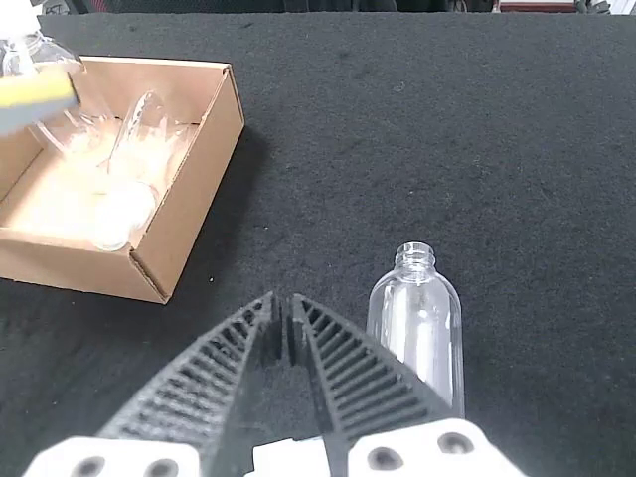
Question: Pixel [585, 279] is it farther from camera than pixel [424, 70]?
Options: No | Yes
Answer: No

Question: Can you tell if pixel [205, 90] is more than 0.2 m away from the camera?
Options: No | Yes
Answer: Yes

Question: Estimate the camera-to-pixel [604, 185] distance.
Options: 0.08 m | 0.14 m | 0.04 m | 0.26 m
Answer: 0.26 m

